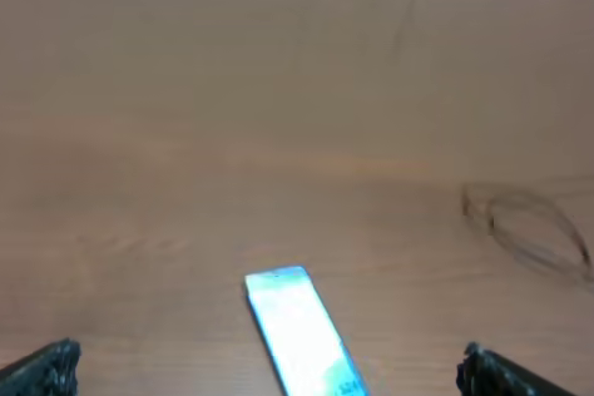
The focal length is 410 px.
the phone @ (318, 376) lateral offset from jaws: 4.2 centimetres to the right
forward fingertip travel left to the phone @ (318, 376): 20.5 centimetres
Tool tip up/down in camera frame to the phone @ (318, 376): Down
